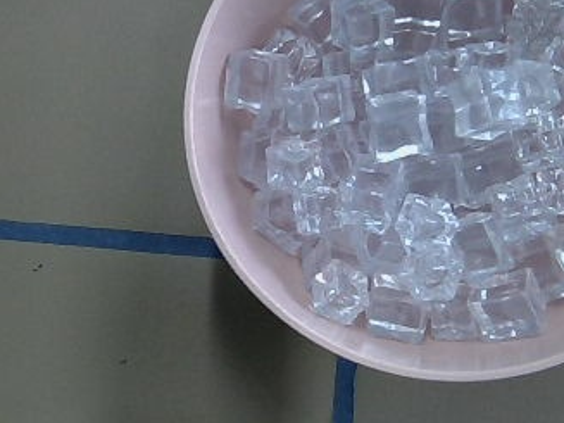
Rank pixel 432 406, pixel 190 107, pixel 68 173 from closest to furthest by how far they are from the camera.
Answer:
pixel 190 107 < pixel 432 406 < pixel 68 173

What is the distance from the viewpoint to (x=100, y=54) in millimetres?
419

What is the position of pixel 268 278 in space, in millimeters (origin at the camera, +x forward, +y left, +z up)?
(320, 6, -27)

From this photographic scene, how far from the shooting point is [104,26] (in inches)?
16.56

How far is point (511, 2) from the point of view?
34.4 cm

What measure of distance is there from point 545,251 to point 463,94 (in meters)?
0.073

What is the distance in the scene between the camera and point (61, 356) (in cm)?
39.6

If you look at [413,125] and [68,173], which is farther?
[68,173]

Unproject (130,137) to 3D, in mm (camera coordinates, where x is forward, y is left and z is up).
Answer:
(411, 79, 38)

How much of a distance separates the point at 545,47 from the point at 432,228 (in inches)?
3.51

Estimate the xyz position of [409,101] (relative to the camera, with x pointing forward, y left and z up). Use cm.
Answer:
(33.2, -5.2, 4.5)

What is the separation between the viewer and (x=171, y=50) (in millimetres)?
416

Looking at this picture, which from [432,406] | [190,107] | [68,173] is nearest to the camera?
[190,107]

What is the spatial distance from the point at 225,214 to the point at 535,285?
5.11 inches

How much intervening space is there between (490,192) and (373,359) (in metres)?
0.089

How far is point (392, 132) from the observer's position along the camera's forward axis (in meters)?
0.335

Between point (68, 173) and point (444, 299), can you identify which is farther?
point (68, 173)

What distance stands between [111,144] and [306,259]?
5.28 inches

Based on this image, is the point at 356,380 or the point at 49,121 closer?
the point at 356,380

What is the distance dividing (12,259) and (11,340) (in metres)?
0.041

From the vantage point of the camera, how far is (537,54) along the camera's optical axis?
33.8cm

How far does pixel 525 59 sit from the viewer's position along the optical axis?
33.9 cm

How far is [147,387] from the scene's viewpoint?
391 millimetres
